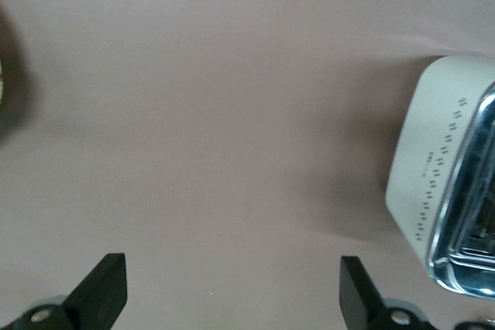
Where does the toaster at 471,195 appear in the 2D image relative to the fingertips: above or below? Above.
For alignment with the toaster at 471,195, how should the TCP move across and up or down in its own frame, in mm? Right: 223 mm and down: 26 mm.
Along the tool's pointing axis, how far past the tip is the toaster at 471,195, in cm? 19.1 cm.
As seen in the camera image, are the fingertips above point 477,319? Yes.
